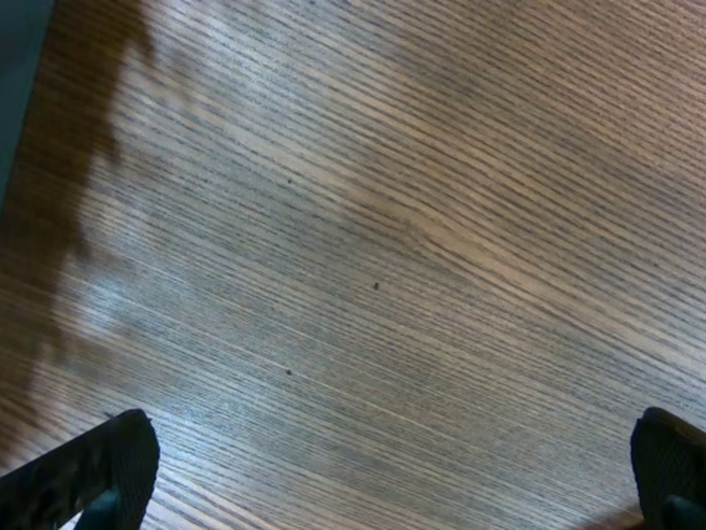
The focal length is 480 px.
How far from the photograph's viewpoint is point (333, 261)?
165 mm

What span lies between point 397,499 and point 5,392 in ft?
0.52

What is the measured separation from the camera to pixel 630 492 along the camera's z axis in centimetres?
16.2

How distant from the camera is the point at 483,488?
17.2 cm

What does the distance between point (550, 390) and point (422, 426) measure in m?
0.05

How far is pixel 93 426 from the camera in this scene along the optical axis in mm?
195

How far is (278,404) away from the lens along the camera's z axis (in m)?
0.18

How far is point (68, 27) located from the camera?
0.541 ft

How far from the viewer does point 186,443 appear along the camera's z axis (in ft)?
0.62

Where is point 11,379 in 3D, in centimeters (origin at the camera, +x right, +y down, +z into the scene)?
(-13.2, 4.4, 19.7)

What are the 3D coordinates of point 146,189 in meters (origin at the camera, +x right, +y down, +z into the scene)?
(-0.071, -0.026, 0.171)

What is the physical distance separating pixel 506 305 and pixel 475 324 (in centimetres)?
1.2

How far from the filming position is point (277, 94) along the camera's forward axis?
0.16 metres

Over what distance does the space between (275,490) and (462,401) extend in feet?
0.27

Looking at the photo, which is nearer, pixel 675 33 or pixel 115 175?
pixel 675 33

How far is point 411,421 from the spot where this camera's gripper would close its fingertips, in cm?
8.1

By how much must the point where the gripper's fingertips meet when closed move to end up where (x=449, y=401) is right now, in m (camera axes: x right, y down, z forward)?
(0.026, 0.014, 0.073)

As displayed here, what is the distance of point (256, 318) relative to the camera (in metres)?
0.17

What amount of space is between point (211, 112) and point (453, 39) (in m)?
0.08

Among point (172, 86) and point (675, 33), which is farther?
point (172, 86)

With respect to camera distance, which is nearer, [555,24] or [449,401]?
[555,24]

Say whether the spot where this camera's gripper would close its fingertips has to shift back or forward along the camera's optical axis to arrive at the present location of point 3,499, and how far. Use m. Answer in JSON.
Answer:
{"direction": "back", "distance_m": 0.029}

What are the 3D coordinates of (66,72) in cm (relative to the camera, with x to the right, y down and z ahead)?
(-9.5, -6.4, 16.8)

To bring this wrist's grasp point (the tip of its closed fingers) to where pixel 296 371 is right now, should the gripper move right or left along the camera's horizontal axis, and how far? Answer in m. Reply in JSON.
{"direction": "left", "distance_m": 0.028}
